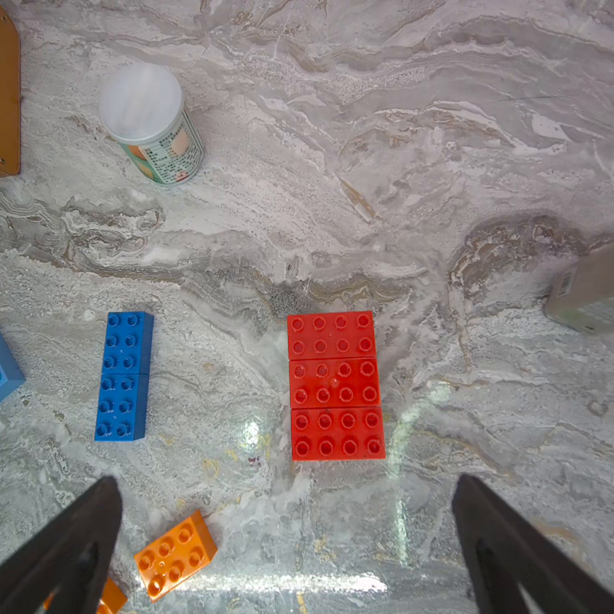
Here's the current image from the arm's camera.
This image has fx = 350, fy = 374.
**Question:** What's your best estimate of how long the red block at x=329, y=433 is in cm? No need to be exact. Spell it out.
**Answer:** six centimetres

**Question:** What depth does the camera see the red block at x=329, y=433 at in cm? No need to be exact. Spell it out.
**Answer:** twenty-four centimetres

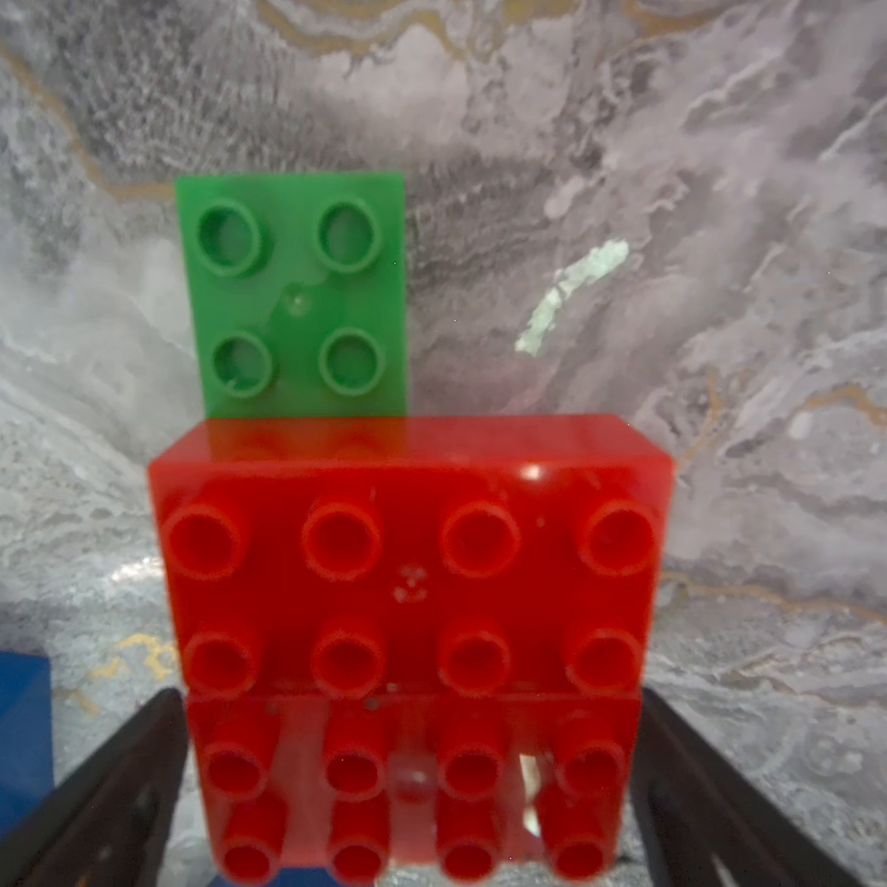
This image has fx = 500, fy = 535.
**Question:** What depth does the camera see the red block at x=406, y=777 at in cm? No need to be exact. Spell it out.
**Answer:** seven centimetres

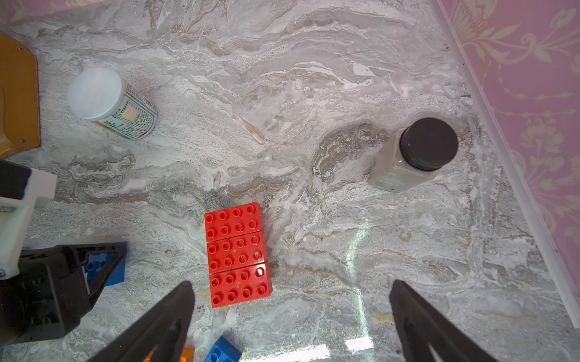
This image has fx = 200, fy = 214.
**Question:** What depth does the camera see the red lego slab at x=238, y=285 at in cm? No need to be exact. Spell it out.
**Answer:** twenty-two centimetres

